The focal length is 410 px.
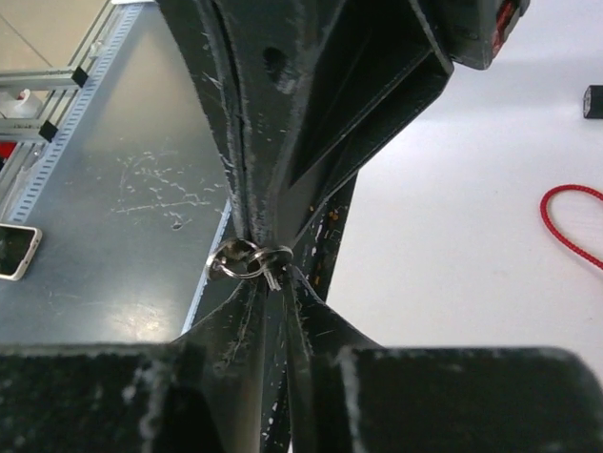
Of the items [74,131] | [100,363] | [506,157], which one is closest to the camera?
[100,363]

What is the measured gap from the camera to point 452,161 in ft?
1.537

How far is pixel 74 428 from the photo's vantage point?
30 millimetres

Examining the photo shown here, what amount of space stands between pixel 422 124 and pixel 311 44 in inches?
18.32

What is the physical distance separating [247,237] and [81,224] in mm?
534

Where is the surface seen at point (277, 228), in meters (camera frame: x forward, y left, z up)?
(0.119, 0.007, -0.001)

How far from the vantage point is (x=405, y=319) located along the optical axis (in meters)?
0.405

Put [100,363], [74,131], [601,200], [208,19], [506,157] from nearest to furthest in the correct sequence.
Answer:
[100,363] → [208,19] → [601,200] → [506,157] → [74,131]

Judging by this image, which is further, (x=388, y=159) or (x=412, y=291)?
(x=388, y=159)

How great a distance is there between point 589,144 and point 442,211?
16.1 cm

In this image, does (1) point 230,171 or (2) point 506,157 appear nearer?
(1) point 230,171

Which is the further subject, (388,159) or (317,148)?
(388,159)

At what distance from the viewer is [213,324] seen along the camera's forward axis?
0.093 meters

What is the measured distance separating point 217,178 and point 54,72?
1.460ft

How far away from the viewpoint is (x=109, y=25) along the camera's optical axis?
0.788 meters

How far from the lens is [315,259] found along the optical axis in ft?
1.512

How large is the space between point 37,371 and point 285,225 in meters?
0.092

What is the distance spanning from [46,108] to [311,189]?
30.87 inches

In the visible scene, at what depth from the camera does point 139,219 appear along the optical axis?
542 millimetres

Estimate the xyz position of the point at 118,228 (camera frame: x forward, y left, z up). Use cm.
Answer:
(54.5, 25.1, -0.3)

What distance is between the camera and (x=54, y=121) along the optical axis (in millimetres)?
690

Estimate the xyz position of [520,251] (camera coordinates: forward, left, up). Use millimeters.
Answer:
(407, -210, -24)

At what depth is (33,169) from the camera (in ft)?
2.135
